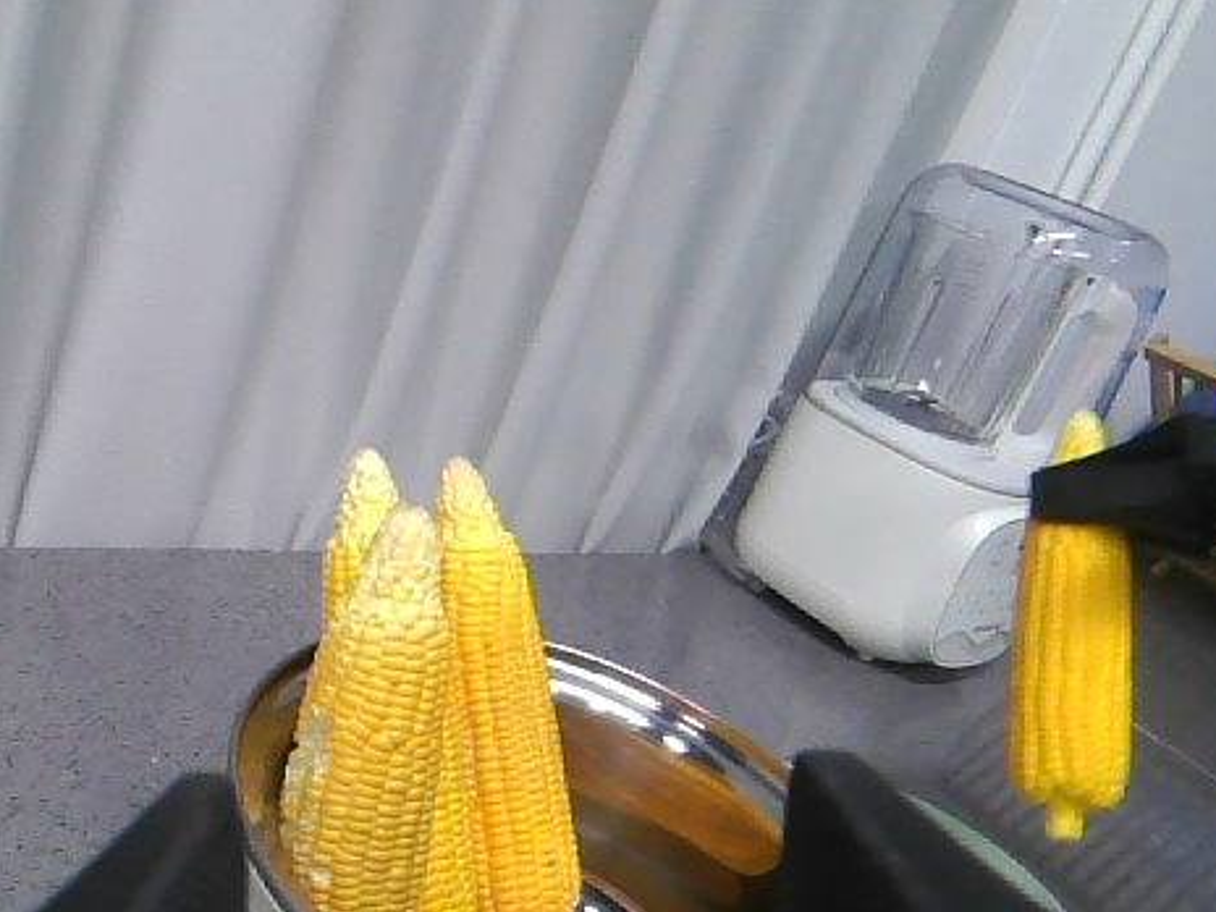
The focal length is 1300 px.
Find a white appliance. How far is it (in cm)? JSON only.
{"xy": [1005, 302], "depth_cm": 97.7}
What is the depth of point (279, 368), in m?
0.801
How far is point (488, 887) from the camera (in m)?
0.478
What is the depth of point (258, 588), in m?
0.820
